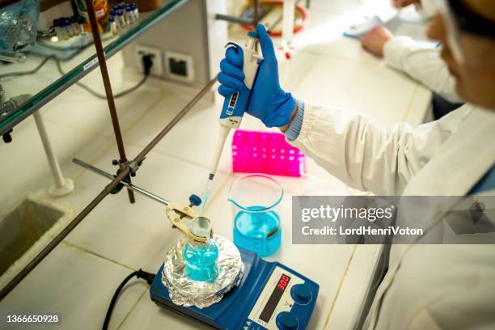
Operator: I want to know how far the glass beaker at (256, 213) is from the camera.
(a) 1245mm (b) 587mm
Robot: a
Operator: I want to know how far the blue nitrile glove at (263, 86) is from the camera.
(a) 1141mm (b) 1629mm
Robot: a
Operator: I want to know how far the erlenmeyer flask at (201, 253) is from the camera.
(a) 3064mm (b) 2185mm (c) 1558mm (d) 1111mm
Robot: d
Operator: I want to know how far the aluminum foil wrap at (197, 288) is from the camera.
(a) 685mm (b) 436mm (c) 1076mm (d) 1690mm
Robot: c
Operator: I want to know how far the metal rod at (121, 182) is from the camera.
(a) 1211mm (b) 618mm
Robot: a
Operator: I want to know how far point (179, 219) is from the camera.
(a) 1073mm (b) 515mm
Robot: a
